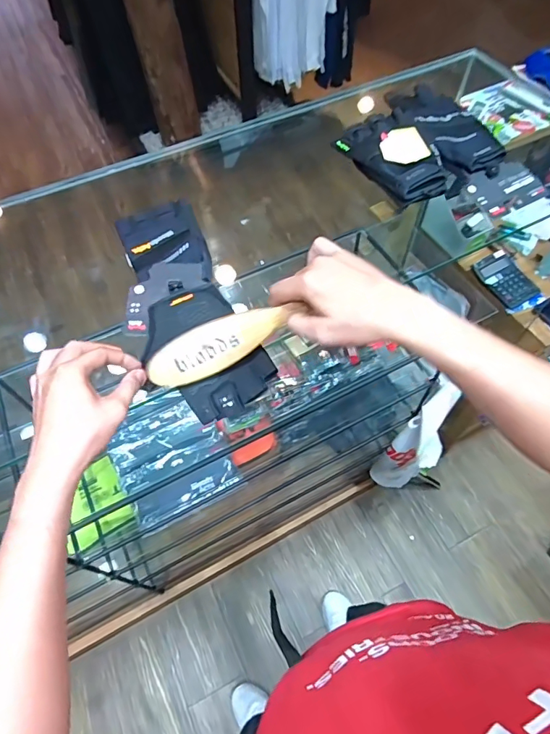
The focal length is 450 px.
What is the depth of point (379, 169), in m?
0.605
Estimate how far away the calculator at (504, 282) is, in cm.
107.6
